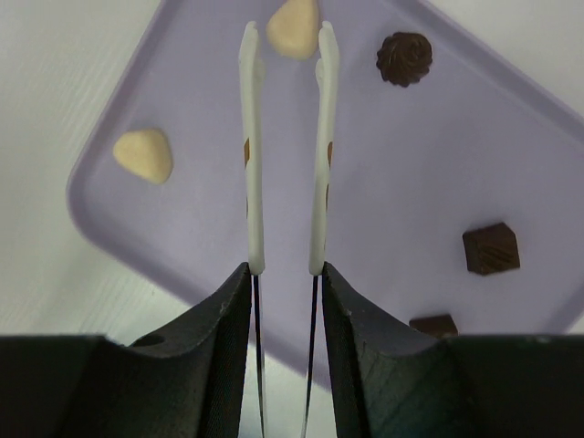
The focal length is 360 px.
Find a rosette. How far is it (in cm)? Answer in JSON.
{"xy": [405, 58], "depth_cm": 18.8}
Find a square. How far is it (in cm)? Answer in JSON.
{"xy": [492, 248], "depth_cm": 20.7}
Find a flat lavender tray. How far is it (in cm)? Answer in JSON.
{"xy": [383, 164], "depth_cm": 21.5}
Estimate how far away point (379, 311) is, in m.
0.095
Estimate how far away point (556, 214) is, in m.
0.217
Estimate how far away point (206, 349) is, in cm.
6.7
